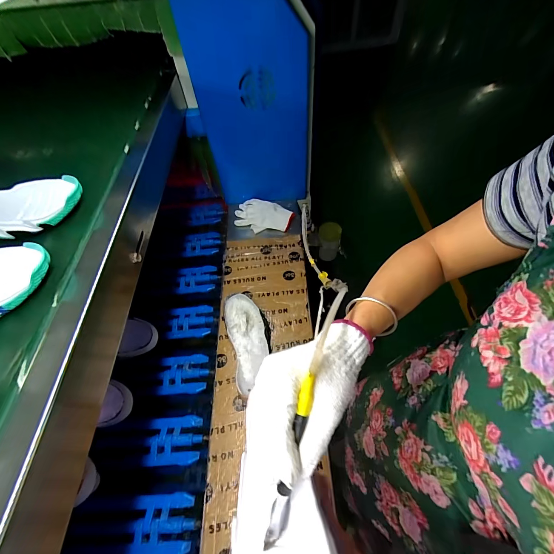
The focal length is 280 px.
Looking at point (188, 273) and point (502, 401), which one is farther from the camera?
point (188, 273)

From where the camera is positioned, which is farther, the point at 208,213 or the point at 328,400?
the point at 208,213

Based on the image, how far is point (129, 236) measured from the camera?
86.8cm

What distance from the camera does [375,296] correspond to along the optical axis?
0.33 m

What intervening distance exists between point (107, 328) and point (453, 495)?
30.69 inches

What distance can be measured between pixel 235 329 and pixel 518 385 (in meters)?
0.56

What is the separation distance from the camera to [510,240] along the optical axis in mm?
273

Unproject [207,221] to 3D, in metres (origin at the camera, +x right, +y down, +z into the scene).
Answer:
(-0.253, -0.201, 1.028)

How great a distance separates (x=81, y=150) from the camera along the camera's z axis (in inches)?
35.45

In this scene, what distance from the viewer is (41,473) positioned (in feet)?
1.75

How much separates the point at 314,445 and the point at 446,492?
7.44 inches

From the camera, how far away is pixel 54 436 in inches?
21.75

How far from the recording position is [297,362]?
285 millimetres

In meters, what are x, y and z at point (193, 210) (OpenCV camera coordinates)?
(-0.308, -0.245, 1.046)

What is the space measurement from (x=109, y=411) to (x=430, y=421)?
0.54 metres

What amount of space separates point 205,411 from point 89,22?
101.4 centimetres

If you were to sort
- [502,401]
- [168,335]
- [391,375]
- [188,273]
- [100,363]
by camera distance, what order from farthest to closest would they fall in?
[188,273]
[168,335]
[100,363]
[391,375]
[502,401]

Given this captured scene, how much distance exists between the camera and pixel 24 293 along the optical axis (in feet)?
1.06

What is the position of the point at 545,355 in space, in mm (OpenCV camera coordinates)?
(174, 50, 184)

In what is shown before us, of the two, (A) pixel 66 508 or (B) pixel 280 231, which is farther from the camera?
(B) pixel 280 231

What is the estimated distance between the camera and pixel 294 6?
2.190ft

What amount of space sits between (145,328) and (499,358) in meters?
0.64

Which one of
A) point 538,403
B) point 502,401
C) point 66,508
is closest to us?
point 538,403
